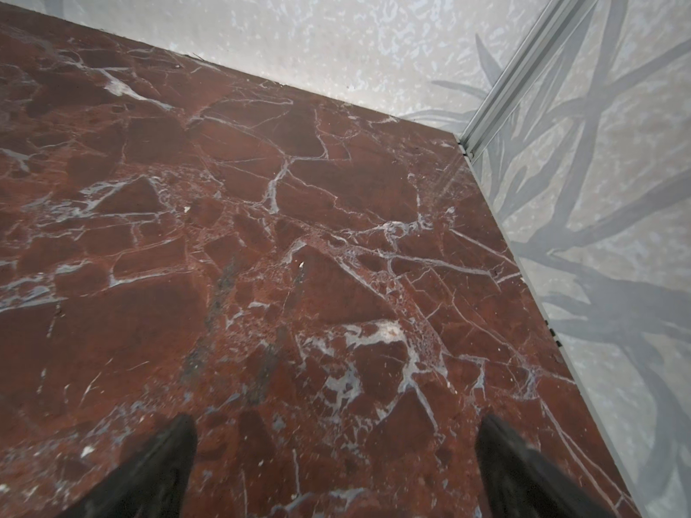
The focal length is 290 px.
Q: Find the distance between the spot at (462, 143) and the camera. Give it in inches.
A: I'd say 20.4 in.
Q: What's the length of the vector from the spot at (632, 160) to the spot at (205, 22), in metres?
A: My estimate is 0.514 m.
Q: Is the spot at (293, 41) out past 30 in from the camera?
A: No
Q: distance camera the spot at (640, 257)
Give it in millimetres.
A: 301 mm.
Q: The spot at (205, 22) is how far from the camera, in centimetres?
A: Around 36.8 cm.
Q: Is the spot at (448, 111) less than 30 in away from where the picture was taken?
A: Yes
